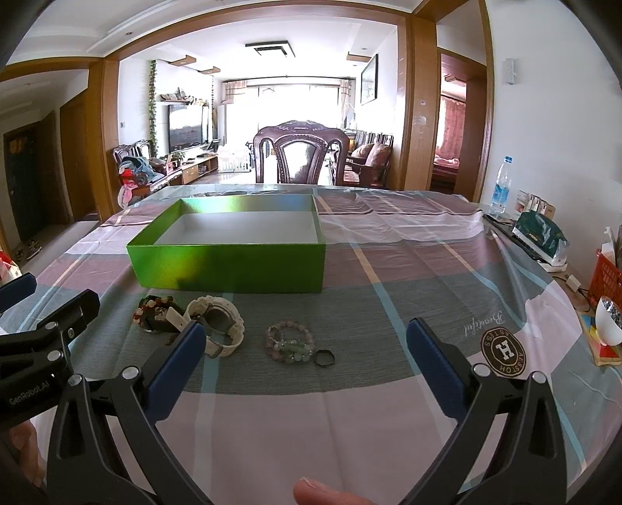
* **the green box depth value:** 11.3 inches.
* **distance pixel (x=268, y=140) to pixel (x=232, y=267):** 36.7 inches.
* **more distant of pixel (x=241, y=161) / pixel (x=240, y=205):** Pixel (x=241, y=161).
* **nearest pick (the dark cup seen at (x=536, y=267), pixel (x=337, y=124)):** Not visible.
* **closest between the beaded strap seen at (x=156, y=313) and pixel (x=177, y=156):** The beaded strap seen at (x=156, y=313).
